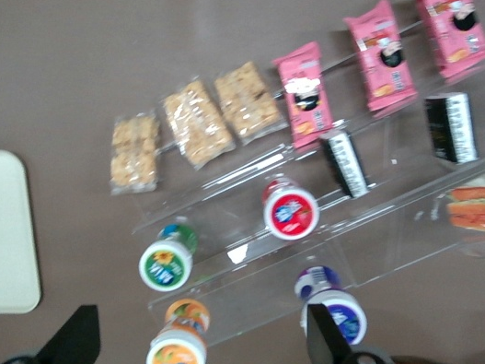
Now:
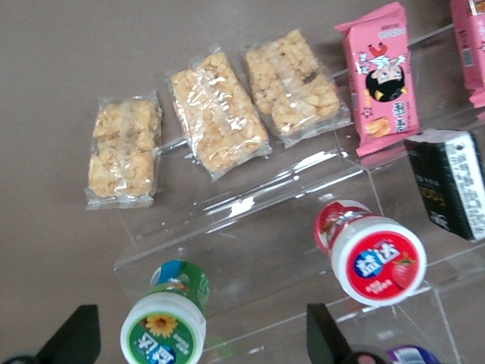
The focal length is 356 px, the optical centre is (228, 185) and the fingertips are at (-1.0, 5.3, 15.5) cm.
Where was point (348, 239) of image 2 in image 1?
[270, 200]
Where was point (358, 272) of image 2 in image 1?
[277, 219]
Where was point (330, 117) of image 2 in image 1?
[273, 122]
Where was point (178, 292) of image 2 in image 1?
[173, 239]
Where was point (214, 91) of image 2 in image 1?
[194, 108]
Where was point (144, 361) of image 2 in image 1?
[154, 279]
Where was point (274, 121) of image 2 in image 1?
[235, 127]
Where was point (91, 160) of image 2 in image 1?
[112, 161]
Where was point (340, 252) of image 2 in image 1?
[266, 208]
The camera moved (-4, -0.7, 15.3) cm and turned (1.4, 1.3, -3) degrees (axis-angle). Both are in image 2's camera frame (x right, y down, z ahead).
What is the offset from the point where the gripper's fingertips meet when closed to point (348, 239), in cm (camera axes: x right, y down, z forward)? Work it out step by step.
Same point in image 1: (270, 200)
Lens distortion: small
Corrected for the turn = (270, 200) rotated by (-1.4, -1.3, 3) degrees = (261, 211)
Disparity in x = 261 − 348 = -87 px
Pixels from centre = 261 − 228 = 33 px
Depth = (focal length × move right − pixels from centre × move ahead) / disparity = (356 × (-4) − 33 × 15.3) / (-87) = (-1424 − 504.9) / (-87) = -1928.9 / (-87) = 22.2 cm
Right of the camera = (x − centre x) × depth / focal length = (348 − 228) × 22.2 / 356 = 7.5 cm
Down from the camera = (y − centre y) × depth / focal length = (239 − 185) × 22.2 / 356 = 3.4 cm
Offset = (right, down, depth) − fingertips = (7.5, 3.4, 22.2) − (-1.0, 5.3, 15.5) = (8.5, -1.9, 6.7) cm
Would closing now pinch that exact spot? no
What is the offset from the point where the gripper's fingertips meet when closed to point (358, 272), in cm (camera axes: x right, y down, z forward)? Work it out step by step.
Same point in image 1: (277, 219)
Lens distortion: small
Corrected for the turn = (277, 219) rotated by (-1.4, -1.3, 3) degrees = (267, 230)
Disparity in x = 267 − 358 = -91 px
Pixels from centre = 267 − 228 = 39 px
Depth = (focal length × move right − pixels from centre × move ahead) / disparity = (356 × (-4) − 39 × 15.3) / (-91) = (-1424 − 596.7) / (-91) = -2020.7 / (-91) = 22.2 cm
Right of the camera = (x − centre x) × depth / focal length = (358 − 228) × 22.2 / 356 = 8.1 cm
Down from the camera = (y − centre y) × depth / focal length = (272 − 185) × 22.2 / 356 = 5.4 cm
Offset = (right, down, depth) − fingertips = (8.1, 5.4, 22.2) − (-1.0, 5.3, 15.5) = (9.1, 0.1, 6.7) cm
Would closing now pinch that exact spot? no
